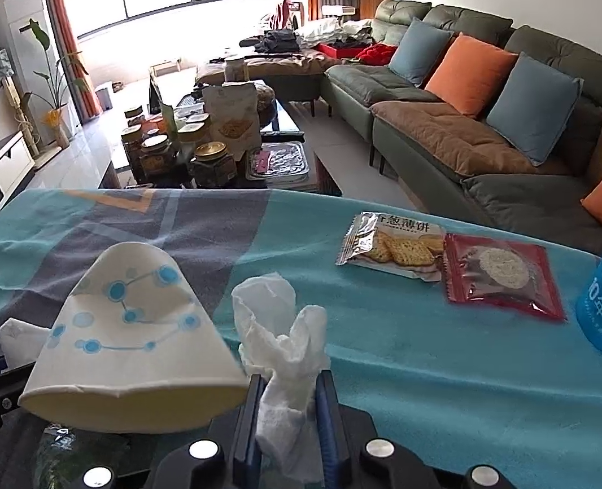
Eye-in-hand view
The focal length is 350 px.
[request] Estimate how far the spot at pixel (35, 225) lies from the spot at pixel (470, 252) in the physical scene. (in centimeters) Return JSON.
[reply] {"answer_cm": 37.2}
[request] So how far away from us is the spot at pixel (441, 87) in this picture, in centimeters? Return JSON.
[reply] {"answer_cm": 150.5}
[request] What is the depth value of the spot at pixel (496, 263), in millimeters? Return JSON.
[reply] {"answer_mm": 199}
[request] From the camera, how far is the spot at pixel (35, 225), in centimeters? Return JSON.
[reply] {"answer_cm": 26.6}
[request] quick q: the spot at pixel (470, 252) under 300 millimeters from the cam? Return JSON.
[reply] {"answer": true}
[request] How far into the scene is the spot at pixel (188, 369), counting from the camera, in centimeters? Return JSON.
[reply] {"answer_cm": 10.8}
